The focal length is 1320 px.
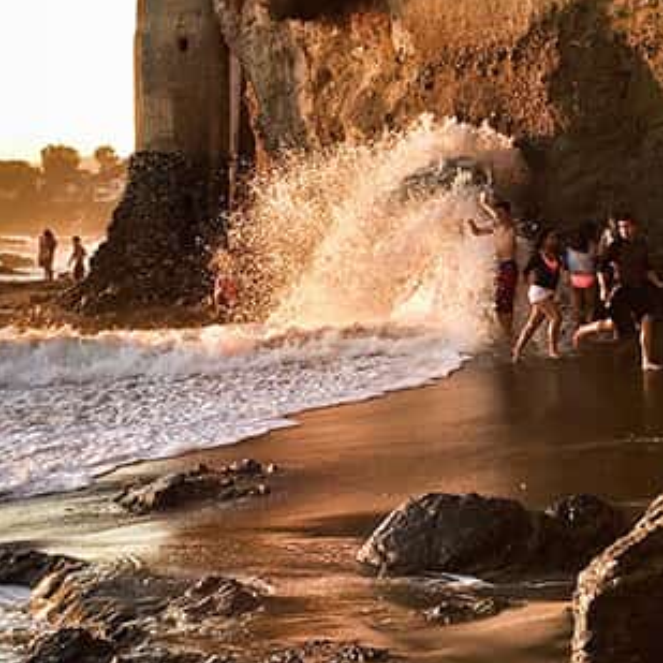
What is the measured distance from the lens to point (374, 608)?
5538 millimetres

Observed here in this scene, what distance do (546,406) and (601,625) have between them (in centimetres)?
629

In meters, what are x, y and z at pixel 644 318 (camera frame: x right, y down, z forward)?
(3.02, -0.12, 12.50)

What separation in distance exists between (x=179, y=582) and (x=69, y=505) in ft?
9.39

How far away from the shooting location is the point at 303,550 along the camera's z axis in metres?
6.76

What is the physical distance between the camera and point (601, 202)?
17.9 meters

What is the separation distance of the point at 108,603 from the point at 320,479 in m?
3.06

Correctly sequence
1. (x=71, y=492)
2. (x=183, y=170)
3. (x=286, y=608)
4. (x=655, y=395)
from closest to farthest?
(x=286, y=608) < (x=71, y=492) < (x=655, y=395) < (x=183, y=170)

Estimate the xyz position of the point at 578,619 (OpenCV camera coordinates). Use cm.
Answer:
(87, 101, 463)

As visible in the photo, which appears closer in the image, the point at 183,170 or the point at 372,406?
the point at 372,406

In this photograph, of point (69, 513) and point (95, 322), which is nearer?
point (69, 513)

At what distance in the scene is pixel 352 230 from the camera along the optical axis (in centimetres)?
2030

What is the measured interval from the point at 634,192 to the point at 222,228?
14426mm

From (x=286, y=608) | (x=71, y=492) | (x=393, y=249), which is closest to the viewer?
(x=286, y=608)

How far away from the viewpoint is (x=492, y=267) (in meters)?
17.7

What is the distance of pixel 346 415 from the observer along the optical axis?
11.5 meters

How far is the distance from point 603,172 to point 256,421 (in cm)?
823

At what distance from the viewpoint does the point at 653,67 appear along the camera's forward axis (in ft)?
55.1

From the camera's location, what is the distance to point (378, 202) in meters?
19.9

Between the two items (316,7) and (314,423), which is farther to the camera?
(316,7)

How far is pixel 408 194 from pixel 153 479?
1089cm

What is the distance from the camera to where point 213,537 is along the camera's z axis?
719 cm

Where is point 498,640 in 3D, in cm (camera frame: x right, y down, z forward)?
(63, 115, 493)
